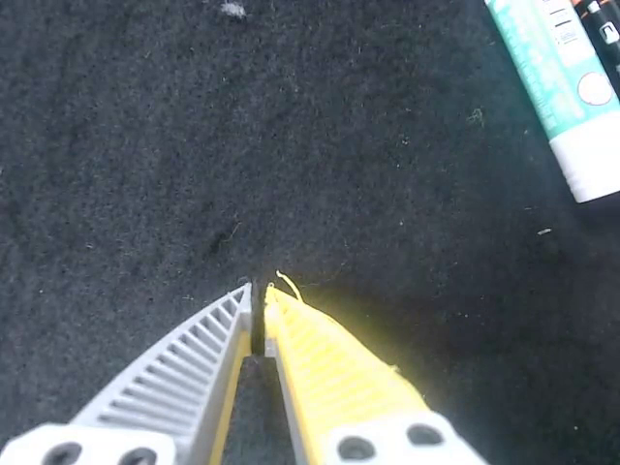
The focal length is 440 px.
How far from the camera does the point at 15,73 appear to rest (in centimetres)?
15.9

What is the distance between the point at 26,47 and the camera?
0.524 feet

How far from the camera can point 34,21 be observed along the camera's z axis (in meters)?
0.16
